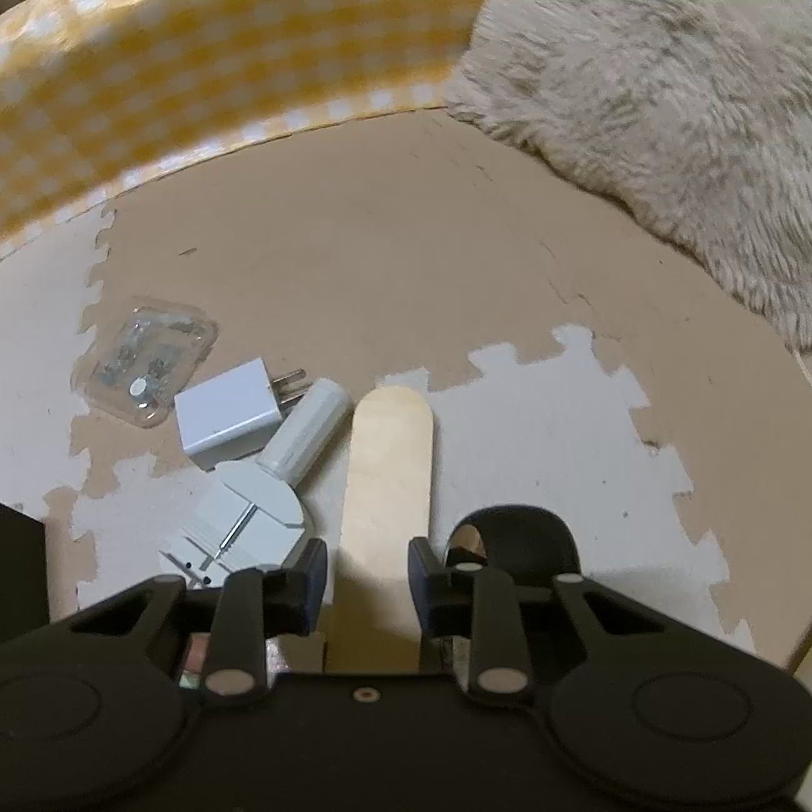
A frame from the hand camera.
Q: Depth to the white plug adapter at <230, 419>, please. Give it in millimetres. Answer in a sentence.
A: In this image, the depth of the white plug adapter at <230, 419> is roughly 195 mm.
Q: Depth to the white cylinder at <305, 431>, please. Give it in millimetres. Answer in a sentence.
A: In this image, the depth of the white cylinder at <305, 431> is roughly 189 mm.
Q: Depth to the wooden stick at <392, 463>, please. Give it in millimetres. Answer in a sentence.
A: In this image, the depth of the wooden stick at <392, 463> is roughly 190 mm.
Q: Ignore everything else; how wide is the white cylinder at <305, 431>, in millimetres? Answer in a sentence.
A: The span of the white cylinder at <305, 431> from edge to edge is 20 mm.
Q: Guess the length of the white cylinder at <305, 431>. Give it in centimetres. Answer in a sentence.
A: The longest measurement of the white cylinder at <305, 431> is around 4.7 cm.
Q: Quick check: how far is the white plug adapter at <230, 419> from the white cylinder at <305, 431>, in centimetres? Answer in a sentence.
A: The actual distance between the white plug adapter at <230, 419> and the white cylinder at <305, 431> is close to 3.5 cm.
